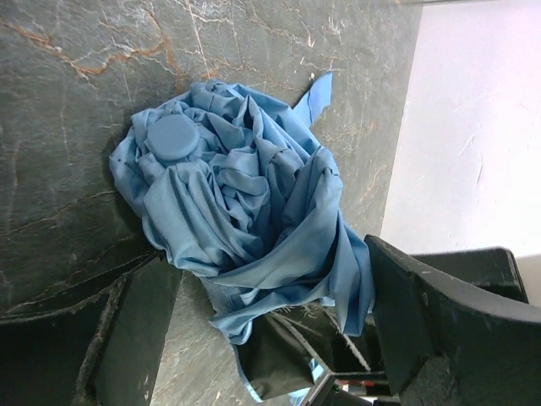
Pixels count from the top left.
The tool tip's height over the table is 4.0 cm.
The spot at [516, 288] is 14.2 cm above the table.
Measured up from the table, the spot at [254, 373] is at 3.6 cm.
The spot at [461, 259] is 11.8 cm above the table.
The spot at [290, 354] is 4.9 cm above the table.
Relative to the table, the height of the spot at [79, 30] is 0.0 cm.
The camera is 10.4 cm above the table.
